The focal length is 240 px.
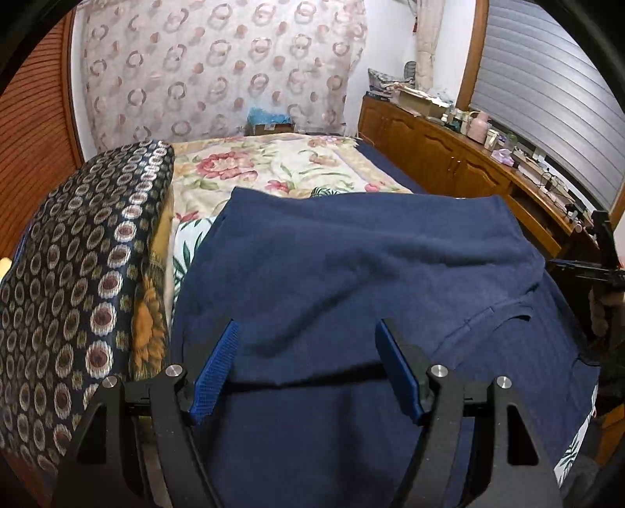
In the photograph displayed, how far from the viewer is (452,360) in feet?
0.576

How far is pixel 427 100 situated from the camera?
4.046ft

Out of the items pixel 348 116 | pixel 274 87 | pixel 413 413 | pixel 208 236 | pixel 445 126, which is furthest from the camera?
pixel 348 116

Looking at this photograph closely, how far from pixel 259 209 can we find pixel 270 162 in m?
0.767

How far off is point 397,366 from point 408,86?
2131 millimetres

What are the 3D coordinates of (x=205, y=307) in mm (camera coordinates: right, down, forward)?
(-73, 31, 163)

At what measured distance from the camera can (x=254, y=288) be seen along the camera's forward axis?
190mm

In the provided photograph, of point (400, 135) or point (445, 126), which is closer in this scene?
point (445, 126)

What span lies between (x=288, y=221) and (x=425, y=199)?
0.757 feet

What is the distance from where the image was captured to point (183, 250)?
0.205 meters

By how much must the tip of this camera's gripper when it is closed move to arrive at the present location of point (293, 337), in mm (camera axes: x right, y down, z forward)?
(-9, 18, 41)

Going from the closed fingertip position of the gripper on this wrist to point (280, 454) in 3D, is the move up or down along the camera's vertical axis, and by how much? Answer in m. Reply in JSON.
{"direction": "down", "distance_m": 0.081}

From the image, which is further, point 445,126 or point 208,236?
point 445,126

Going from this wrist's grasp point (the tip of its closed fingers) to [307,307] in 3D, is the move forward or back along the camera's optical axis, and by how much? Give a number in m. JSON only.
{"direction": "forward", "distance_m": 0.059}

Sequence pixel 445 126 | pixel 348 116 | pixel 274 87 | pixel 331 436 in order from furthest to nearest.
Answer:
pixel 348 116 → pixel 274 87 → pixel 445 126 → pixel 331 436

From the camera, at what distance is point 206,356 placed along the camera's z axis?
0.264 feet

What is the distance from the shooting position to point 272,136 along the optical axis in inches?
45.71

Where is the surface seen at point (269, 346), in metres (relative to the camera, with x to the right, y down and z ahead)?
(-0.026, 0.057, 0.162)

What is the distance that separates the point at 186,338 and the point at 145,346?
3.5 cm

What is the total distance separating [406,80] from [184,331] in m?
2.414

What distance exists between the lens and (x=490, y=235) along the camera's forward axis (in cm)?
31.5

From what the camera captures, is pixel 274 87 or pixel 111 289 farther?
pixel 274 87

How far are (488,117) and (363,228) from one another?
1.850 m

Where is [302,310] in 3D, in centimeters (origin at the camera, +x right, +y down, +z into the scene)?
(-0.2, 3.6, 18.8)

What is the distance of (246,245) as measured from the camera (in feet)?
0.702

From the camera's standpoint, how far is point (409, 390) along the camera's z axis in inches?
2.66

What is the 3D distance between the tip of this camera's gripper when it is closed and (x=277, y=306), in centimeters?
5.9
